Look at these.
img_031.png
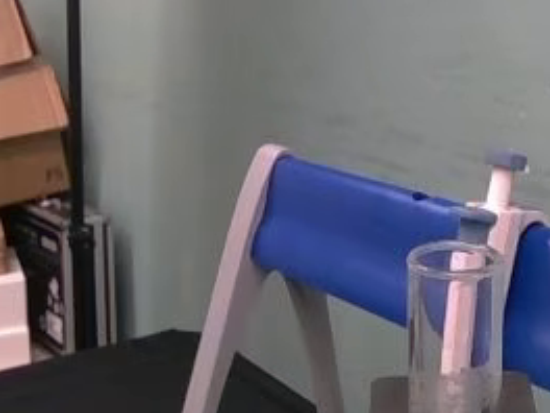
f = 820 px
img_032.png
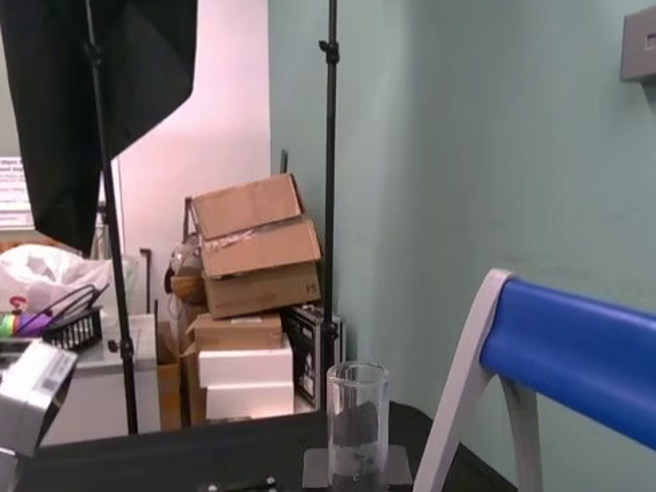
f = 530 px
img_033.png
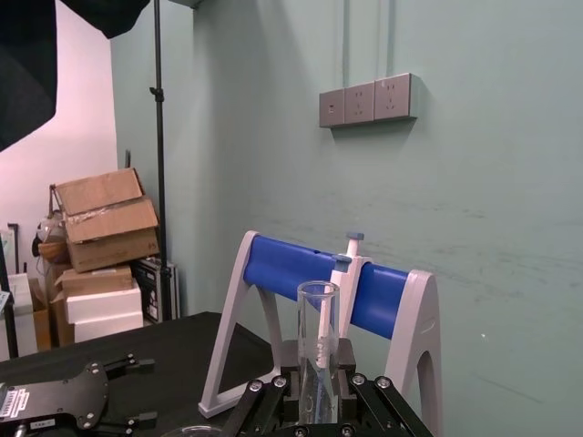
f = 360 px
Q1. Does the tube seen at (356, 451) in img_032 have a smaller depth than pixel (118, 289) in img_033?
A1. Yep.

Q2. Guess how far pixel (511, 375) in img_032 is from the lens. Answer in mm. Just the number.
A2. 373

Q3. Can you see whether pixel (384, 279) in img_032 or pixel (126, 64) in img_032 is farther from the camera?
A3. pixel (384, 279) in img_032

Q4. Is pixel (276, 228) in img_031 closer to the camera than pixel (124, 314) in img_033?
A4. Yep.

